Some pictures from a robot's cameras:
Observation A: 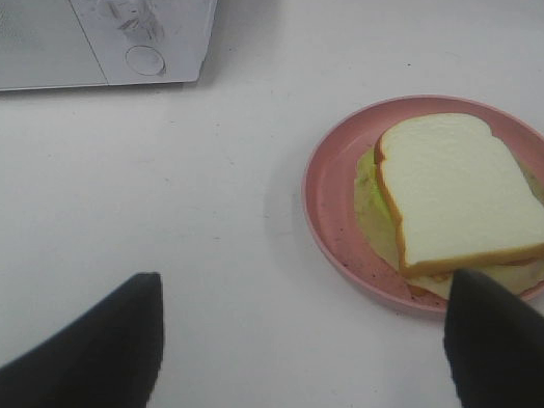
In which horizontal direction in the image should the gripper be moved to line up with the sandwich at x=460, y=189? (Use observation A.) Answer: Right
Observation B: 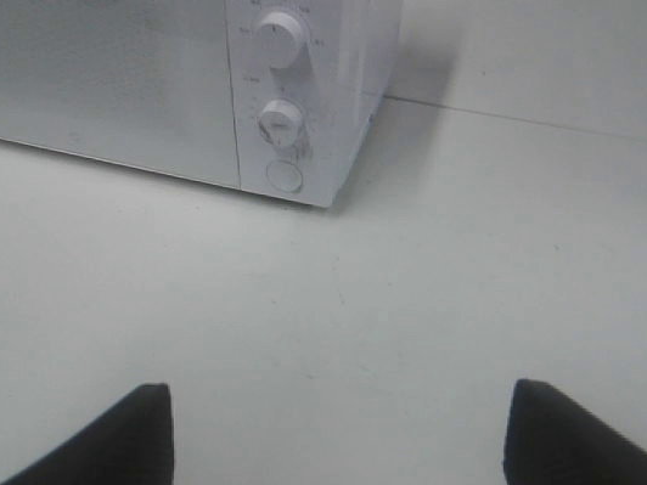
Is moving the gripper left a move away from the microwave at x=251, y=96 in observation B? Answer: No
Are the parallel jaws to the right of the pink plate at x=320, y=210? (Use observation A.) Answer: No
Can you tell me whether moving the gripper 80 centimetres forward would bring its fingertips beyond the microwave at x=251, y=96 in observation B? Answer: Yes
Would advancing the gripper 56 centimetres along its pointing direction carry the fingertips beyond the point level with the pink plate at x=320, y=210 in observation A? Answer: Yes
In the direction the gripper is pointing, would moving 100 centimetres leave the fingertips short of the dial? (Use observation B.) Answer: No
